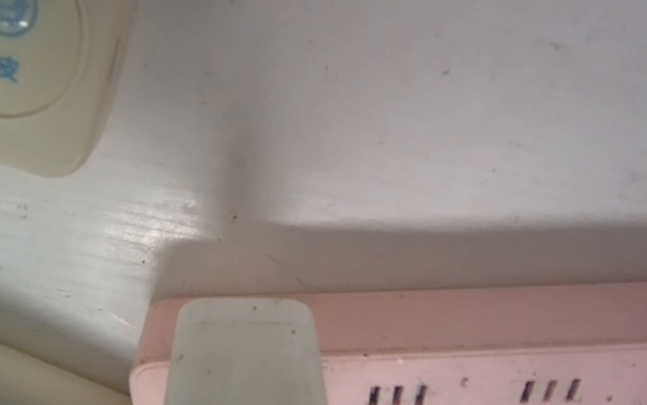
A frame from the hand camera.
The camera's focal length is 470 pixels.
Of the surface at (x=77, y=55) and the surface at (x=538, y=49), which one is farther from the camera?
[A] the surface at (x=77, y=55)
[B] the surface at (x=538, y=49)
B
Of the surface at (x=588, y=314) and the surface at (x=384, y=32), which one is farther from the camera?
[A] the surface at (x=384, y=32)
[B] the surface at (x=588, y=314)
B
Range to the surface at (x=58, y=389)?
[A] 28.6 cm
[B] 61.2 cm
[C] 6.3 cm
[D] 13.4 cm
D
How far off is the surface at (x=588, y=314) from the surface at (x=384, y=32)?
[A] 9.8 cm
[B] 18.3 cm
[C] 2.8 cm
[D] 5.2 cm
A
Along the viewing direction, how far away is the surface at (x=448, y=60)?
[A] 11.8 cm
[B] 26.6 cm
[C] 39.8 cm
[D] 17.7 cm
A
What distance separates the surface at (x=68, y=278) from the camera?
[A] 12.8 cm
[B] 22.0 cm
A
